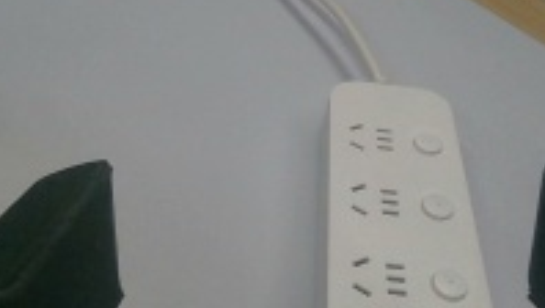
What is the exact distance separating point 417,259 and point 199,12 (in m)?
0.254

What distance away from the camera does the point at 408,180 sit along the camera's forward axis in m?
0.286

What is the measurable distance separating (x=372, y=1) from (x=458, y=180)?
0.704 ft

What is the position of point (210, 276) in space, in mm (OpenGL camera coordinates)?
(-29, -56, -274)

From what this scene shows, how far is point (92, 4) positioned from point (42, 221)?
377mm

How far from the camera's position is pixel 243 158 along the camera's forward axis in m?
0.329

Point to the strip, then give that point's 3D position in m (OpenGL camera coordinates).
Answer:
(411, 276), at (0.057, -0.050, -0.246)

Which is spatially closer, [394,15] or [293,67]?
[293,67]

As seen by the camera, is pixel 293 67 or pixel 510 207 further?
pixel 293 67

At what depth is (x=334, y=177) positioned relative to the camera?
282 millimetres

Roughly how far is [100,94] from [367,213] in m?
0.179

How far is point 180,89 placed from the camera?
0.365 meters

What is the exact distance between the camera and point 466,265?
0.253m

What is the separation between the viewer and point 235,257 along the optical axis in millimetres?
282

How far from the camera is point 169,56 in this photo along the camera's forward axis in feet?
1.268

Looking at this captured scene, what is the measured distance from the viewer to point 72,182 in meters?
0.088

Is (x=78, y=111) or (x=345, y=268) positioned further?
(x=78, y=111)

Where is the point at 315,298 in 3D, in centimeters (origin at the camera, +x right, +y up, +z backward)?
(1.9, -6.6, -27.1)
